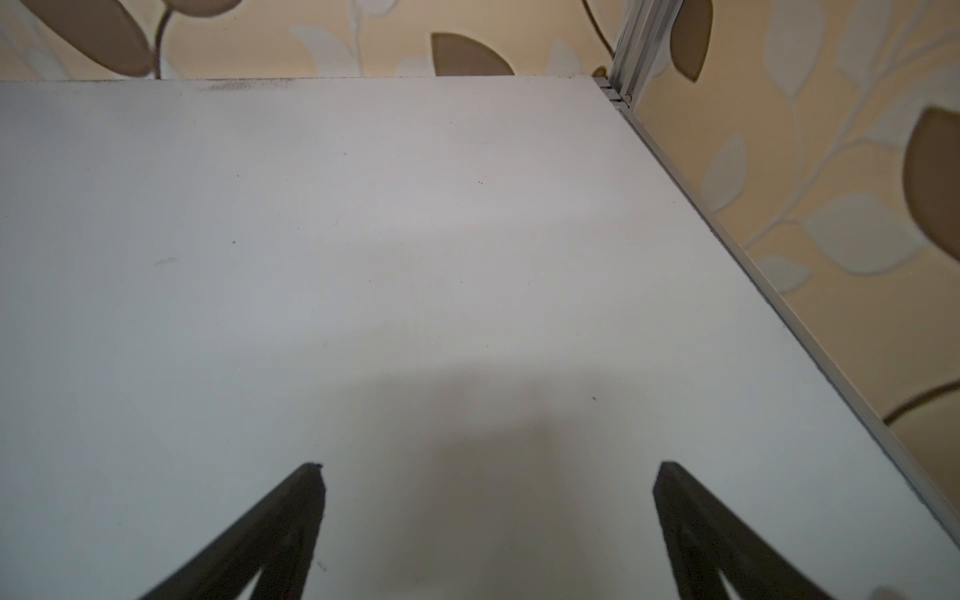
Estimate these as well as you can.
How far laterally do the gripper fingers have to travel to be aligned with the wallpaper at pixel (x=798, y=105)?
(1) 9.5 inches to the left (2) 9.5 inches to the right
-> 2
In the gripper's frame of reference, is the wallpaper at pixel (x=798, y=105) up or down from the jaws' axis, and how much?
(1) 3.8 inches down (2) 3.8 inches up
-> 2
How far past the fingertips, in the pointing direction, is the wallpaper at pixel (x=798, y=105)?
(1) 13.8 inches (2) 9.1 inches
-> 2
